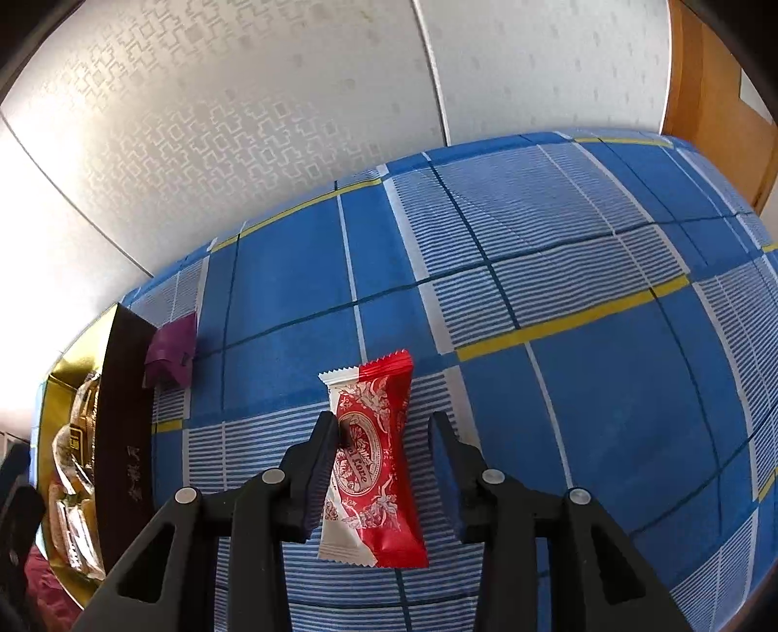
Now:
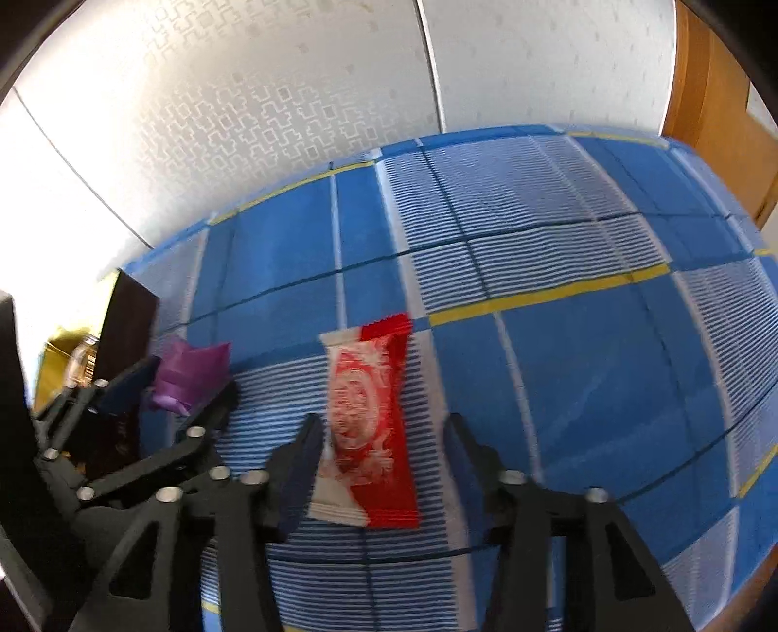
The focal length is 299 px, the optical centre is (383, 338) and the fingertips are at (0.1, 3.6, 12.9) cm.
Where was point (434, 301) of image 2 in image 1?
[461, 334]
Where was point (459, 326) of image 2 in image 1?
[489, 360]
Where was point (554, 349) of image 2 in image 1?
[586, 379]
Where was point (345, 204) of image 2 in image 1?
[354, 228]
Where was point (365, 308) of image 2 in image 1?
[385, 344]
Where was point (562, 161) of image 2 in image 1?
[575, 171]
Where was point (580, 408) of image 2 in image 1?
[613, 439]
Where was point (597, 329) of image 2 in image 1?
[627, 354]
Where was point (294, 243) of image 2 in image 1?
[302, 272]
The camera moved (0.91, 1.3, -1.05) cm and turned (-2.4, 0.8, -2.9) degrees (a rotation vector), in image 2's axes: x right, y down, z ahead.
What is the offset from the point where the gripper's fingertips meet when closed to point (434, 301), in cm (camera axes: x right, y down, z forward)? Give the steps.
In image 1: (461, 334)
Lens distortion: small
Corrected for the turn = (461, 334) rotated by (2.4, -0.8, 2.9) degrees = (457, 325)
Disparity in y = 325 - 301 = 24 px
Pixels from centre = 325 - 338 = -13 px
Depth = (focal length * move down - pixels from centre * move ahead) / disparity = (299 * 1.3 - (-13) * (-1.05)) / 24 = (388.7 - 13.65) / 24 = 375.05 / 24 = 15.6 cm
Right of the camera = (x - centre x) * depth / focal length = (434 - 383) * 15.6 / 299 = 2.7 cm
Down from the camera = (y - centre y) * depth / focal length = (301 - 338) * 15.6 / 299 = -1.9 cm
Offset = (right, down, depth) - fingertips = (2.7, -1.9, 15.6) - (0.1, 3.6, 12.9) = (2.6, -5.5, 2.7) cm
Between the fingers? no
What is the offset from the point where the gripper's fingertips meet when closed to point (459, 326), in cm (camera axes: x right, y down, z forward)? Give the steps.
In image 1: (489, 360)
Lens distortion: small
Corrected for the turn = (489, 360) rotated by (2.4, -0.8, 2.9) degrees = (483, 353)
Disparity in y = 353 - 326 = 27 px
Pixels from centre = 353 - 338 = 15 px
Depth = (focal length * move down - pixels from centre * move ahead) / disparity = (299 * 1.3 - 15 * (-1.05)) / 27 = (388.7 - (-15.75)) / 27 = 404.45 / 27 = 15.0 cm
Right of the camera = (x - centre x) * depth / focal length = (459 - 383) * 15.0 / 299 = 3.8 cm
Down from the camera = (y - centre y) * depth / focal length = (326 - 338) * 15.0 / 299 = -0.6 cm
Offset = (right, down, depth) - fingertips = (3.8, -0.6, 15.0) - (0.1, 3.6, 12.9) = (3.7, -4.2, 2.1) cm
Between the fingers? no
